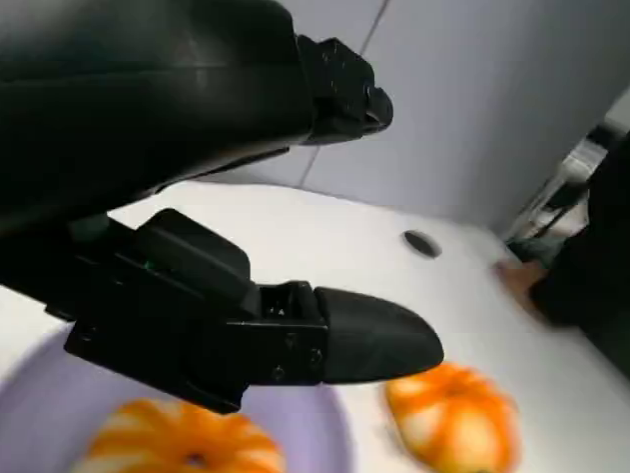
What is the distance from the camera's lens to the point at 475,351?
1.191ft

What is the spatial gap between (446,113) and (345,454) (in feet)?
1.17

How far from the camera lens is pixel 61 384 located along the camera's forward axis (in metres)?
0.22

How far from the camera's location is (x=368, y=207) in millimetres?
500

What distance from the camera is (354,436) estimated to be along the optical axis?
0.840ft

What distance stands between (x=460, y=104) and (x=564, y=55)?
11.4 cm

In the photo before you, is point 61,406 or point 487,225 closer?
point 61,406

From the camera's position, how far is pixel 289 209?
43.9cm

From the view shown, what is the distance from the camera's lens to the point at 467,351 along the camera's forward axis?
0.36m

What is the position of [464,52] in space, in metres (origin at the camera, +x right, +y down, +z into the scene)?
(0.149, -0.184, 0.388)

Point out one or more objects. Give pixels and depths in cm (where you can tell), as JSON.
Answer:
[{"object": "white bench", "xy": [324, 238], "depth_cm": 42.1}, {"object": "lilac plate", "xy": [330, 437], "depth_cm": 24.2}, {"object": "orange-striped bread", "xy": [179, 447]}]

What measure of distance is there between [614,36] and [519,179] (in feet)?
0.58

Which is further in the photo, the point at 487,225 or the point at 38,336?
the point at 487,225

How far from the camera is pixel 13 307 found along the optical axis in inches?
10.15

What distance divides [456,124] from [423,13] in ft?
0.42

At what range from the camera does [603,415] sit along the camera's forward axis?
0.35 metres

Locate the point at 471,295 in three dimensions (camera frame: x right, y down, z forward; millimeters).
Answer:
(173, 65, 431)

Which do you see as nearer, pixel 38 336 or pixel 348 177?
pixel 38 336
